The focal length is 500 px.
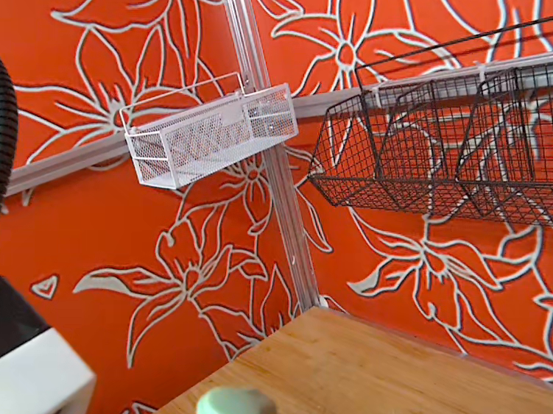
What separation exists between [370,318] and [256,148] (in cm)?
39.5

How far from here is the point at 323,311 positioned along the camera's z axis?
1012 mm

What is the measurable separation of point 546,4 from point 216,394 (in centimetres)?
59.6

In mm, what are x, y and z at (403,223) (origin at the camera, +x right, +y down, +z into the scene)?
(202, 26, 826)

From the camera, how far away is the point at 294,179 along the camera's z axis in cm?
99.8

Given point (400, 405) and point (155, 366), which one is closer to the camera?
point (400, 405)

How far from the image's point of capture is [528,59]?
0.570 m

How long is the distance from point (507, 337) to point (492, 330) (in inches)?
0.85

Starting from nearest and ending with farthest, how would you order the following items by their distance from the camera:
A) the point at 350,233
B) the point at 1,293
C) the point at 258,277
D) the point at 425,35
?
the point at 1,293, the point at 425,35, the point at 350,233, the point at 258,277

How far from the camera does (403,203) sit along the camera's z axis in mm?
782

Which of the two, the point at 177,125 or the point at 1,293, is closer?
the point at 1,293

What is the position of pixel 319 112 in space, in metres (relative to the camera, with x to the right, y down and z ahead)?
(0.067, -0.146, 0.833)

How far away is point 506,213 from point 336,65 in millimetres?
326

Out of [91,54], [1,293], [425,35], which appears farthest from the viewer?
[91,54]

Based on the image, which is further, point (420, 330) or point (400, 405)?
point (420, 330)

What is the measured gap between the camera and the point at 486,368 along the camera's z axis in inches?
29.54

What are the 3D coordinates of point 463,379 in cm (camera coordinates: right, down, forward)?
(26.4, 23.3, 73.7)

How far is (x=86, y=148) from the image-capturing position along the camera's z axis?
762 millimetres

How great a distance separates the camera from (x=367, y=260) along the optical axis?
3.006 ft

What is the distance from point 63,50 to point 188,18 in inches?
9.20

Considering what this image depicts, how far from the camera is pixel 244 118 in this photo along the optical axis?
30.44 inches

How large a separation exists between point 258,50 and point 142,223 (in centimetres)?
37.0

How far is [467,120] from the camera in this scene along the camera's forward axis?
66.3 cm
